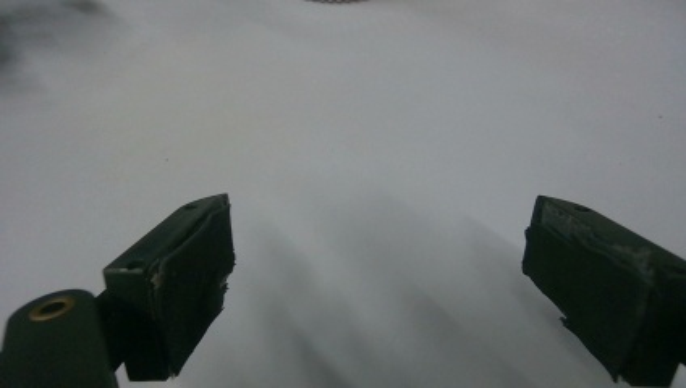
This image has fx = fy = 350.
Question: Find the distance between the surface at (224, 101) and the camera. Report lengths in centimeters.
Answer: It's 21.3 cm away.

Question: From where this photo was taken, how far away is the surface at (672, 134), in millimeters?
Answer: It's about 174 mm away.

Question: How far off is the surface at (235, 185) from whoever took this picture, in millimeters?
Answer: I'd say 168 mm.

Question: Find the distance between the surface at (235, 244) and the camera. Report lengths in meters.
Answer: About 0.147 m.

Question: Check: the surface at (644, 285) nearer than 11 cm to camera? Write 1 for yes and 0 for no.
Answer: 1

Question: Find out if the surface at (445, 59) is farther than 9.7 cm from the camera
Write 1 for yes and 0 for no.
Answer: 1

